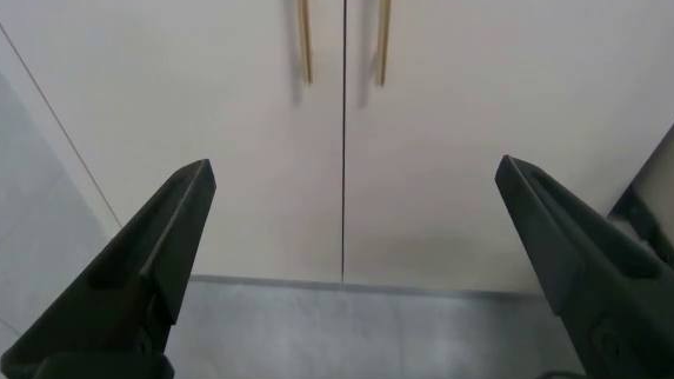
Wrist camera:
> Now find how far pixel (321, 231) is from the cabinet doors seen at (344, 112).
0.225m
> Which sits closer to the camera, pixel (625, 184) or pixel (467, 74), in this frame?
pixel (467, 74)
> How far into the scene is the cabinet doors seen at (344, 112), counting from the camera?
0.429m
> Say which is nearer to the lens: pixel (321, 231) or pixel (493, 303).
pixel (321, 231)
> the depth at pixel (284, 86)?
0.412m
> Using depth, how far is pixel (493, 303) from pixel (284, 86)?
0.600m
